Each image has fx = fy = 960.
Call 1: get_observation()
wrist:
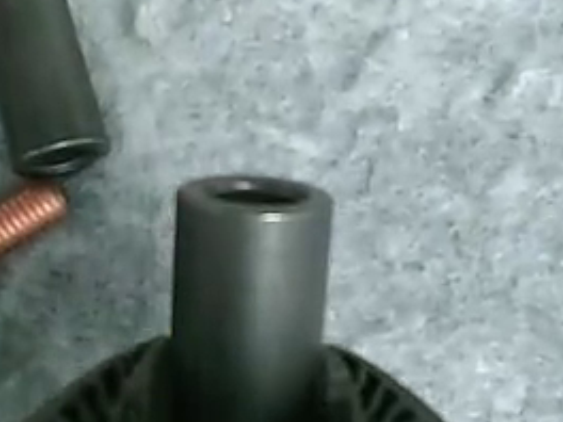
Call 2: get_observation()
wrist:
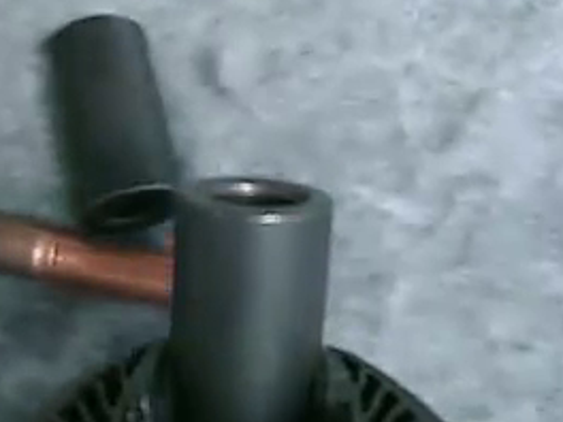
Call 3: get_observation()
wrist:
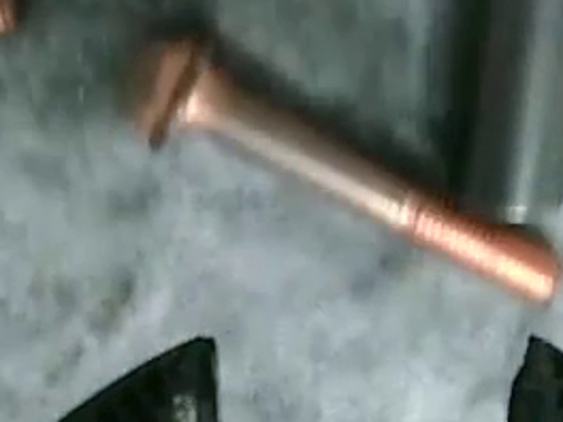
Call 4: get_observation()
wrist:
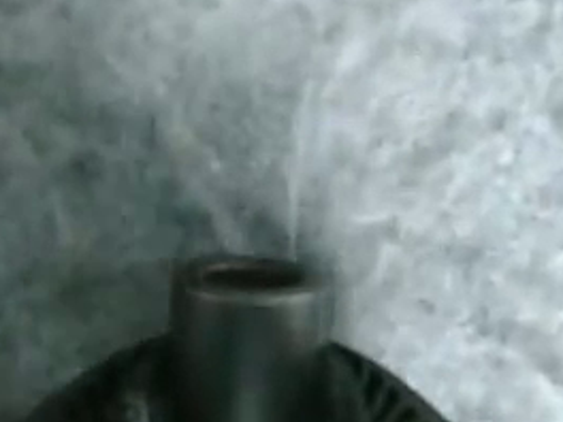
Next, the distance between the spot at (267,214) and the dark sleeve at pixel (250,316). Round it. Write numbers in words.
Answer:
Two centimetres
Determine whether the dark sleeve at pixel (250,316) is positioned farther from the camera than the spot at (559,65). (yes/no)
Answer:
No
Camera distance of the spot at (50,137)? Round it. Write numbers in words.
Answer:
Twelve centimetres
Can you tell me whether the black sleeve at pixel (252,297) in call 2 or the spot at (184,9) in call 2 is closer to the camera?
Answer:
The black sleeve at pixel (252,297) in call 2
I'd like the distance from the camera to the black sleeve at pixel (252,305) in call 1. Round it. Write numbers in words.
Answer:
Eleven centimetres
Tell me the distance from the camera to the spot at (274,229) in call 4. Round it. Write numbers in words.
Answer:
Twelve centimetres
